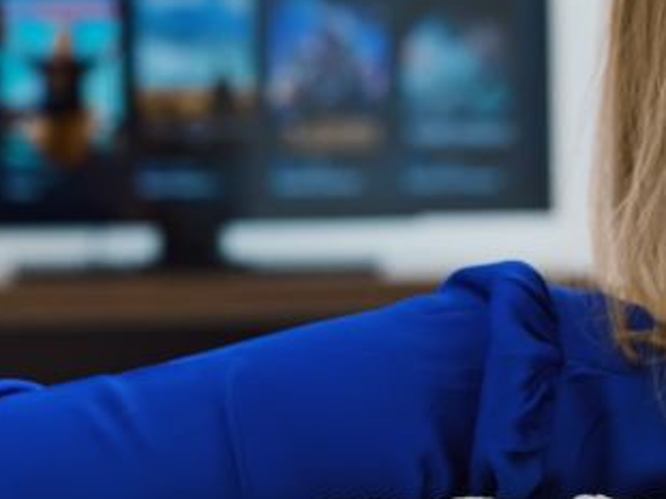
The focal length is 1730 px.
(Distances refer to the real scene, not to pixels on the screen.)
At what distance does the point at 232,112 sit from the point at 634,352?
251cm

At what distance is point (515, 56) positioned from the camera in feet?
11.3

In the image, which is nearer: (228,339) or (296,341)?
(296,341)

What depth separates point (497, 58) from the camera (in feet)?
11.3

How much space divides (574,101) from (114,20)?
3.31 ft

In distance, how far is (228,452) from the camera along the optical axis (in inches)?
34.8

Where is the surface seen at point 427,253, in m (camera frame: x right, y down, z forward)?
(0.20, 0.01, 3.65)

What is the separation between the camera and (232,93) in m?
3.39

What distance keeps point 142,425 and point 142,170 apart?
8.29 ft

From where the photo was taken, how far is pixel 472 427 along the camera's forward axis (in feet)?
2.99

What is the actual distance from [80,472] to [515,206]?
2.67 meters

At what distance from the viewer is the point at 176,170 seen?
3.39 metres

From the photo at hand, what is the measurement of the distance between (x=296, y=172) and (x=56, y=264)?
517mm

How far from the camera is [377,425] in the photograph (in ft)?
2.90

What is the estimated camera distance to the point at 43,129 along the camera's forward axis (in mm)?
3360

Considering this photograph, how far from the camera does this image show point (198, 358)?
0.92m

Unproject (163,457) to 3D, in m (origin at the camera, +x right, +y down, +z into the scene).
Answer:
(-0.09, 0.10, 0.88)

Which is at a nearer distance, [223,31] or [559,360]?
[559,360]

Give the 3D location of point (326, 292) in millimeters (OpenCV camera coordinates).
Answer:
(-12, 78, 3193)

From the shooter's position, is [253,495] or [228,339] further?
[228,339]

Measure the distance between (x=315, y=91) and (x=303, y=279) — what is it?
1.35 feet
